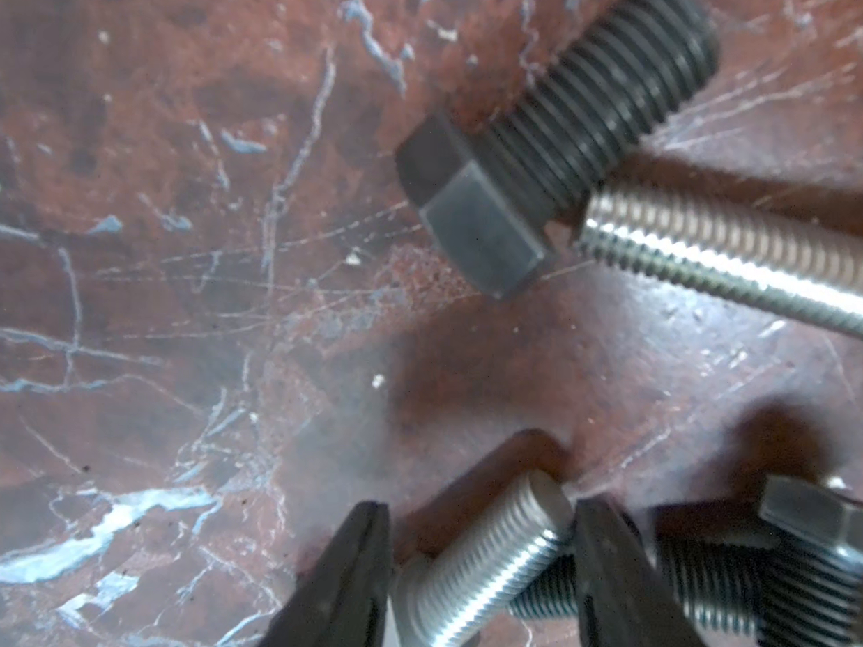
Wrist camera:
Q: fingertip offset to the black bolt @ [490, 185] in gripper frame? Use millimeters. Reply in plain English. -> Go 1 millimeter to the right, 71 millimeters up and 11 millimeters back.
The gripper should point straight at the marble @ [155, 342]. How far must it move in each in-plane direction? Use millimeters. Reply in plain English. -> Needs 67 millimeters to the left and 31 millimeters up to point at the marble @ [155, 342].
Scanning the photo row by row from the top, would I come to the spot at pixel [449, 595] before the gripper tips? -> No.
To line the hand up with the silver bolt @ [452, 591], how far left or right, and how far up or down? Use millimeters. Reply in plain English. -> About 6 millimeters to the left and 19 millimeters down.
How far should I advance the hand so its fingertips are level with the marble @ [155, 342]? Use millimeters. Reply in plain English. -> Roughly 17 millimeters ahead of the tips.
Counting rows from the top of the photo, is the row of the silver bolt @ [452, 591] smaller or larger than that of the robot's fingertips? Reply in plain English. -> The row number is larger for the silver bolt @ [452, 591].
